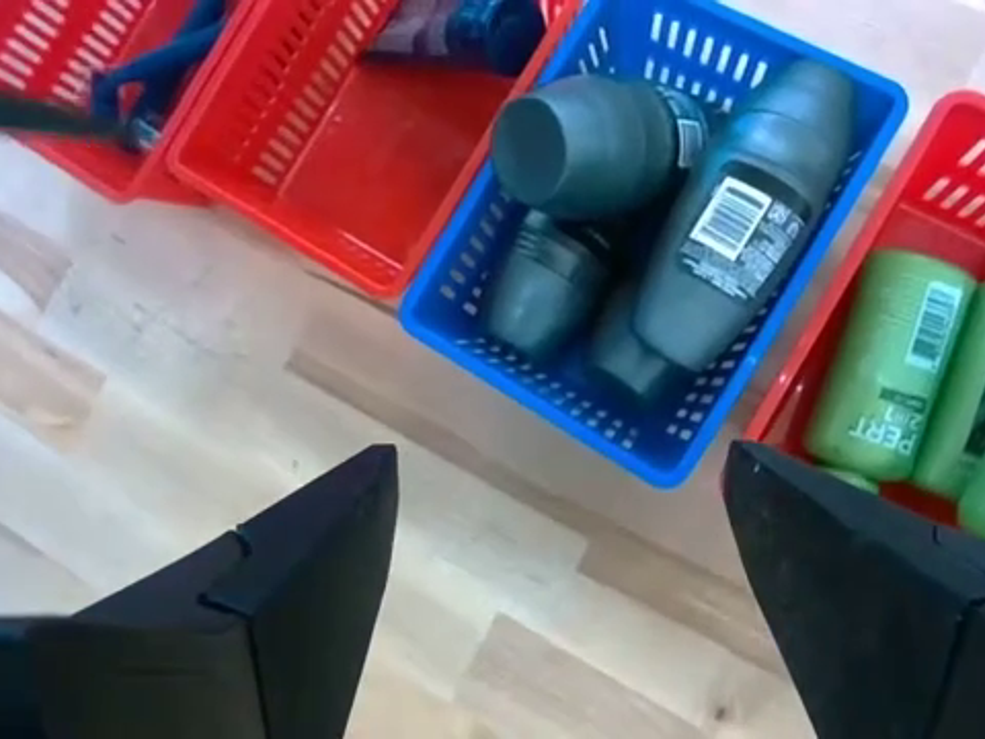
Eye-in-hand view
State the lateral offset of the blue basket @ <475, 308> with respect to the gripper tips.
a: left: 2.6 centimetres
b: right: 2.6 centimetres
a
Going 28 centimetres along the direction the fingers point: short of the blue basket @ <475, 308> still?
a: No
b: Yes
a
